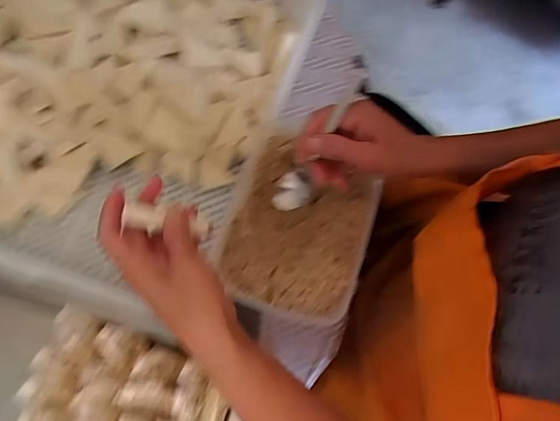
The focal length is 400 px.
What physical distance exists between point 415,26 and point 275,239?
1364 millimetres

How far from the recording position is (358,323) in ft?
1.609

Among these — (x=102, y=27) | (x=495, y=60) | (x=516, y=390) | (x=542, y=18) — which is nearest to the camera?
(x=516, y=390)

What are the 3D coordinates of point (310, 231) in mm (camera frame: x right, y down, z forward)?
(36, 25, 461)

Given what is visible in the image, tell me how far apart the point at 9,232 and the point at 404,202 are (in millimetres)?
491

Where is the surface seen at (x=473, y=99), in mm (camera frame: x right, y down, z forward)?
(677, -386, 1379)

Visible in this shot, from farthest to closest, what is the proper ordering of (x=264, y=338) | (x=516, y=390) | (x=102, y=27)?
(x=102, y=27)
(x=264, y=338)
(x=516, y=390)

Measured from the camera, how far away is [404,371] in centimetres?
37.9

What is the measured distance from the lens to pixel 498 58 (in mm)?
1392

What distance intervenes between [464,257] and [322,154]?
0.522 ft

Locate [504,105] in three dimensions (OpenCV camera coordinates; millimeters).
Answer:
(772, -361, 1349)

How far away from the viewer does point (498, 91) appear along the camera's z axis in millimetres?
1360

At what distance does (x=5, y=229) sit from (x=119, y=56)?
0.243 m

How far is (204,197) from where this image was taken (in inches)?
19.75

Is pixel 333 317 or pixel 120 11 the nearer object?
pixel 333 317

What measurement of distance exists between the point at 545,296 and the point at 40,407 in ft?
1.488

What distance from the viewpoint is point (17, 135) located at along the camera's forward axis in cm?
47.1

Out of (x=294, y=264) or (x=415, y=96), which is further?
(x=415, y=96)

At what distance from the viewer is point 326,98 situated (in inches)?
22.28

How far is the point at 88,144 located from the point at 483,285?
44.3 cm

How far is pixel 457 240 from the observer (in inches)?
10.82

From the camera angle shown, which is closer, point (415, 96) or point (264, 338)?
point (264, 338)

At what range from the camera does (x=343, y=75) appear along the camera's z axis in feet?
1.866
